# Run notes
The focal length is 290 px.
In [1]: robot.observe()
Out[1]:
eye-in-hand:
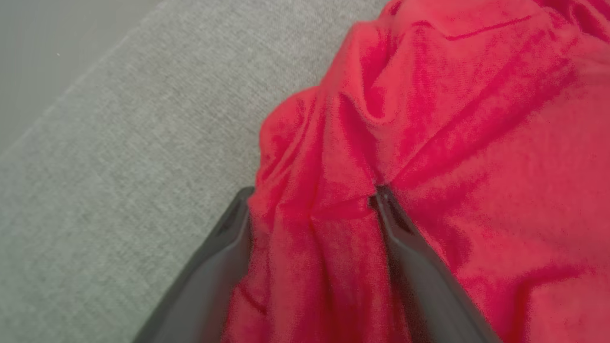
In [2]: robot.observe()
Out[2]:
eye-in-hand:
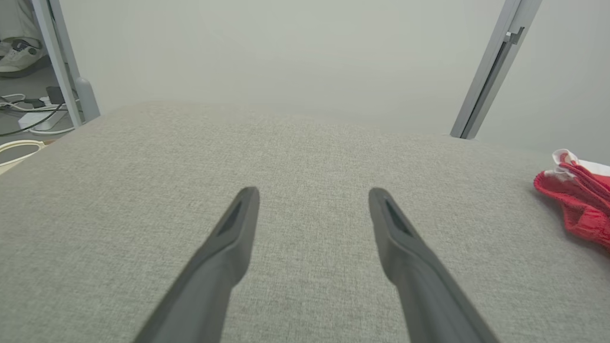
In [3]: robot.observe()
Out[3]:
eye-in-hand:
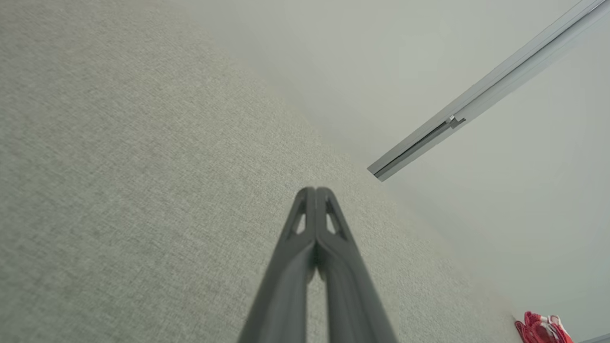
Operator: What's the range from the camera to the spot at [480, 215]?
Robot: 79.0 cm
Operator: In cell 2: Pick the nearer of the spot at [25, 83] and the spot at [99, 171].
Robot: the spot at [99, 171]
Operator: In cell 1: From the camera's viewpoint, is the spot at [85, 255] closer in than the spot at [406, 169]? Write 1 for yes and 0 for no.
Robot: 0
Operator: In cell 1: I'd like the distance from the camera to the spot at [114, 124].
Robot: 13.9 cm
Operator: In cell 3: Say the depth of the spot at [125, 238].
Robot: 16.1 cm
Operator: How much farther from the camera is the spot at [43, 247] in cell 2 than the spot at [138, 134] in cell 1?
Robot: 6.9 cm
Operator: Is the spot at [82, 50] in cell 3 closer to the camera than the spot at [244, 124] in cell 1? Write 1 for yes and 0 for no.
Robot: 0
